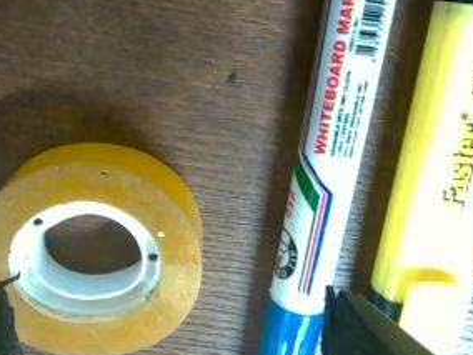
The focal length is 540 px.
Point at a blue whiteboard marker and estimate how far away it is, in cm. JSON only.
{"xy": [328, 155], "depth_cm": 12.8}
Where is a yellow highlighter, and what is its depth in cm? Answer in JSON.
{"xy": [462, 155], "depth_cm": 12.8}
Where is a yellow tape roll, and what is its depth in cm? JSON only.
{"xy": [87, 252], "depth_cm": 15.2}
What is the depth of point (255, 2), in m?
0.134
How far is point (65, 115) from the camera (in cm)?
14.2
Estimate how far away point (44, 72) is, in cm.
14.0
